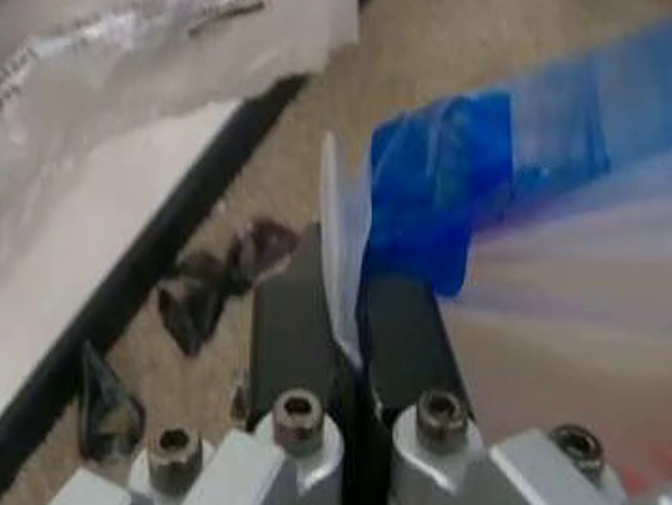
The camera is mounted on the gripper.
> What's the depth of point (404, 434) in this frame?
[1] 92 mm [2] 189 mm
1
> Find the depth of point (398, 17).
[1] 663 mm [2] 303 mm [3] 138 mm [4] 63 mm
1
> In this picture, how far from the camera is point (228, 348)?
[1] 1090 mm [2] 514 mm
2
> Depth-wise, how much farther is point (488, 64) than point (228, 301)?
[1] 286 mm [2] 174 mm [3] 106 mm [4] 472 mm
3
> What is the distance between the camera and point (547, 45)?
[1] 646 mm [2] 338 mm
1
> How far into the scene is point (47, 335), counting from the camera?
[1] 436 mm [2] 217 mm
1
